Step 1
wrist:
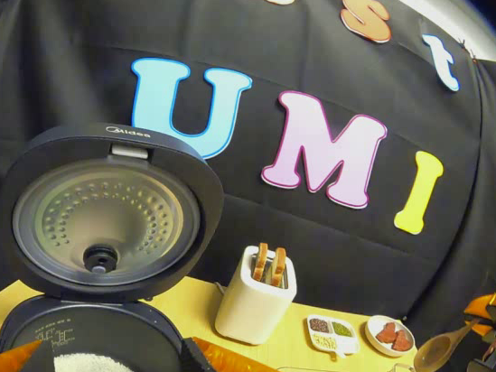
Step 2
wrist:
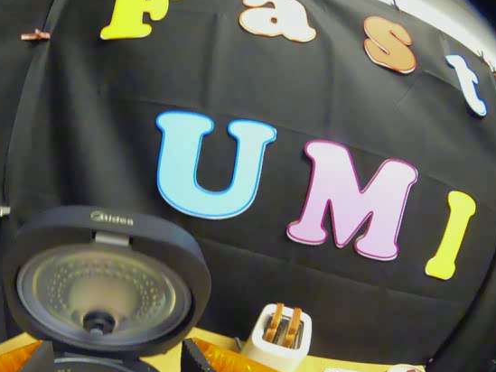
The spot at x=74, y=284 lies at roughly 10.3 inches from the camera.
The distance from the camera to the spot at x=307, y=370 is 24.2 inches.
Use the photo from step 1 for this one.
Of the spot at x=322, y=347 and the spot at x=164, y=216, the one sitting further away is the spot at x=322, y=347.
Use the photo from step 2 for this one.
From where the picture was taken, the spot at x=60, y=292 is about 10.2 inches away.
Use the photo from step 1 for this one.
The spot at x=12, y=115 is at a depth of 26.3 inches.
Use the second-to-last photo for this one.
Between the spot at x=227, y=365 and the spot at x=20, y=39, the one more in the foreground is the spot at x=227, y=365.
